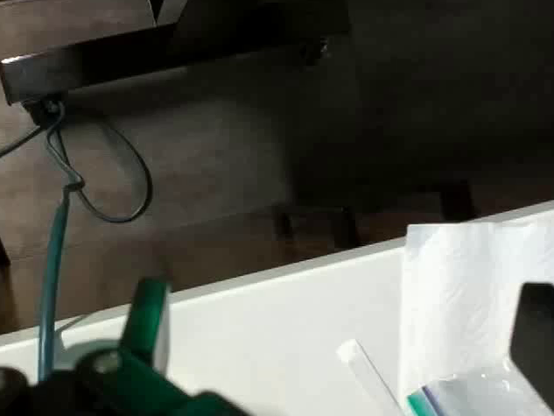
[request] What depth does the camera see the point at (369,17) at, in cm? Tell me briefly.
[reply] I'd estimate 138.4 centimeters.
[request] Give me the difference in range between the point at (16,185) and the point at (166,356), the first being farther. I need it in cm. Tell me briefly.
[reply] Close to 104.3 centimeters.
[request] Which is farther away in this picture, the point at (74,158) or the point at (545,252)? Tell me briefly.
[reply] the point at (74,158)
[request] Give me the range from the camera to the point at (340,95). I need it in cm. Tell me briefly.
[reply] 137.1 centimeters from the camera.
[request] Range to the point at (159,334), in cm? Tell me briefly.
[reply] It's 13.0 centimeters away.
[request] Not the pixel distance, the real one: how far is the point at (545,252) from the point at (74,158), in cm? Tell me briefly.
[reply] Looks like 97.7 centimeters.
